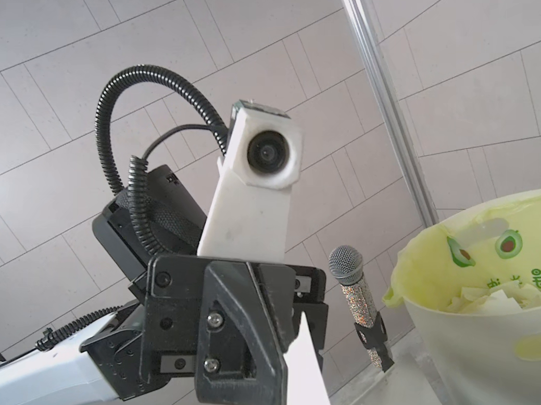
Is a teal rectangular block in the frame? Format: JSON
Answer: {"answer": false}
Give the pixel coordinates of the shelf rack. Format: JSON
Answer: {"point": null}
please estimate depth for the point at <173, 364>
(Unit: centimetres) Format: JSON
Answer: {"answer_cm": 20.3}
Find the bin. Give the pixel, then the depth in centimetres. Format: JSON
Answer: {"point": [527, 379], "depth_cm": 29.7}
